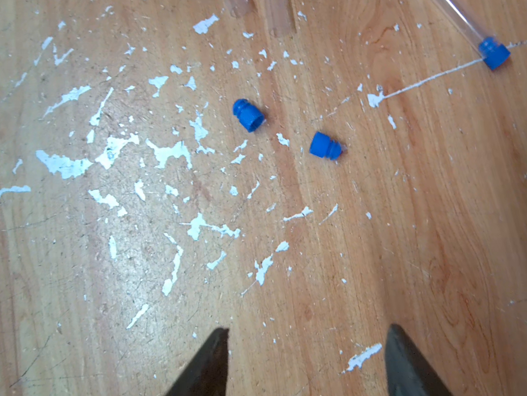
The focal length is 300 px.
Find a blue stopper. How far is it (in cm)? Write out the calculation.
Location: (249, 116)
Edge pixels: (236, 100), (258, 127)
Size in the image = √((258 − 236)² + (127 − 100)²) = 35 px
Physical size ≈ 2.4 cm
Depth = focal length × physical size ÷ size in the image = 300 × 2.4 ÷ 35 = 20.6 cm
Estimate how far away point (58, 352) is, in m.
0.204
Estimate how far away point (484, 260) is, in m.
0.227
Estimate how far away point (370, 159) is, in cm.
23.0
